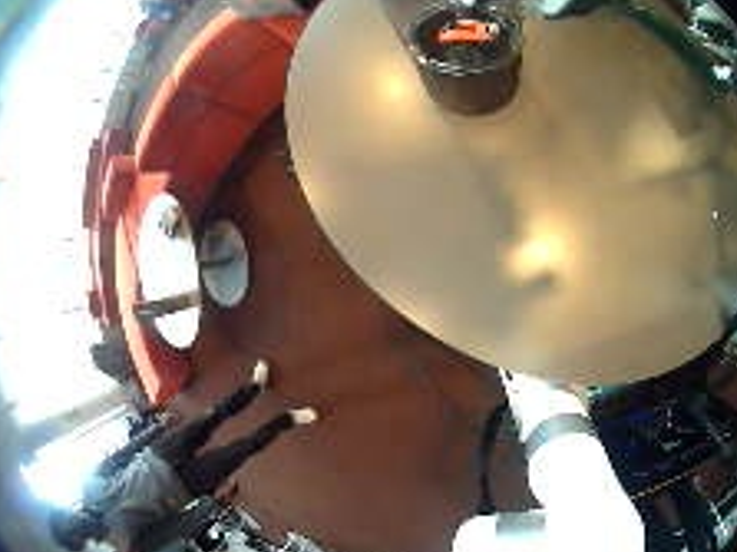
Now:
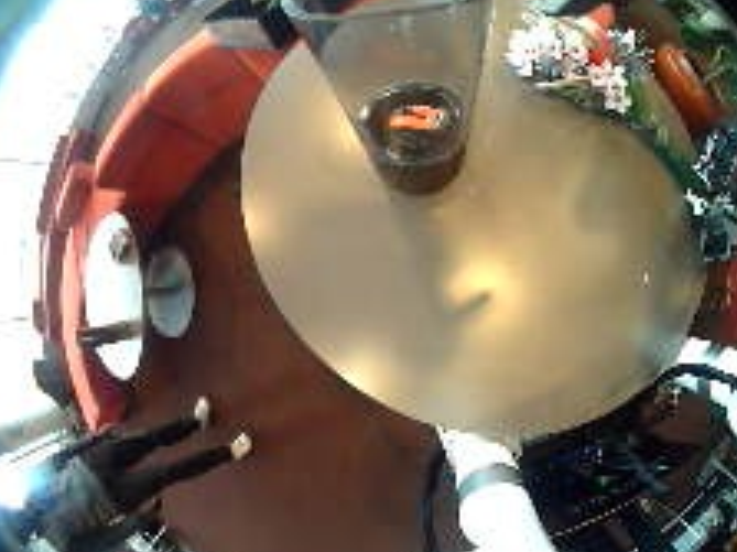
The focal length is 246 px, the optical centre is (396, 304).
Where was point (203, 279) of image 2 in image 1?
[255, 249]
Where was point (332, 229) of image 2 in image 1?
[388, 164]
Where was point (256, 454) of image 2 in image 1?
[315, 420]
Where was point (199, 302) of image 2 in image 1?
[253, 272]
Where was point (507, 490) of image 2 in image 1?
[580, 441]
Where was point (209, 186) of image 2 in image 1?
[254, 158]
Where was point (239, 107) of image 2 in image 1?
[272, 77]
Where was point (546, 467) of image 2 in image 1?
[612, 430]
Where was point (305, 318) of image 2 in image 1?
[364, 259]
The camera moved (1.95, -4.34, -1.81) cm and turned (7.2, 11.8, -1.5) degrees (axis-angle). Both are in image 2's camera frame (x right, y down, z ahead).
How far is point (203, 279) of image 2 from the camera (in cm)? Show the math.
Match in image 1: (255, 249)
Lens distortion: too large to triangulate
Depth by eye ~ 121.3 cm
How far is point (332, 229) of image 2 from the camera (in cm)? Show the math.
Match in image 1: (388, 164)
Lens distortion: too large to triangulate
Depth by eye ~ 32.8 cm
